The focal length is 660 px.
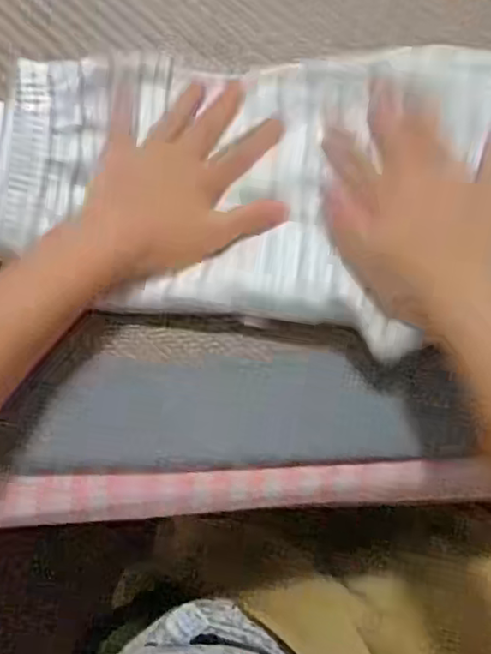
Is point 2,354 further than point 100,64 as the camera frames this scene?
No

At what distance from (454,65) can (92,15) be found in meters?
0.219

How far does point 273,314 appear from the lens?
1.145ft

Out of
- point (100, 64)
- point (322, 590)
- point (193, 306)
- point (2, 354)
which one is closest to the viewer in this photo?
point (2, 354)

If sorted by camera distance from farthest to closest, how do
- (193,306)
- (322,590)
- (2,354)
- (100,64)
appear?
(322,590)
(100,64)
(193,306)
(2,354)

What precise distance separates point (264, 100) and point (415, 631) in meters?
0.338

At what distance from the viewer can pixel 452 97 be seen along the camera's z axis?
0.374 meters

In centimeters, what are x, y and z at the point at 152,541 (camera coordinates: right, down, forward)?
(-6.7, 15.6, 45.3)

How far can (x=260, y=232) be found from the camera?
0.371 m

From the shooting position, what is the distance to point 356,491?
349 mm

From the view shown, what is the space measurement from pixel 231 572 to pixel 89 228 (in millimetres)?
259

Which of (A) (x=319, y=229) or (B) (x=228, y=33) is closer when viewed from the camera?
(A) (x=319, y=229)

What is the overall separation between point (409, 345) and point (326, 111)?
147mm

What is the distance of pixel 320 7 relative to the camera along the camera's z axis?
17.10 inches

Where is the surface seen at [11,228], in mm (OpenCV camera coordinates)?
(-123, -49, 346)

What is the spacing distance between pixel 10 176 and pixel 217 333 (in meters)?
0.137

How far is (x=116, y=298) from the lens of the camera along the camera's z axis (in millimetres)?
347

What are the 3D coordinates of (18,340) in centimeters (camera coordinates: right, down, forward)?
(-11.2, 0.8, 31.8)

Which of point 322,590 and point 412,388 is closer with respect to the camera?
point 412,388

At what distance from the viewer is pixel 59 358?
33.6 cm

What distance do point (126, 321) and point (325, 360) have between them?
0.110m

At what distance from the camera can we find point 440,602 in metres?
0.406

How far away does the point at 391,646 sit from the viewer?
40.7cm
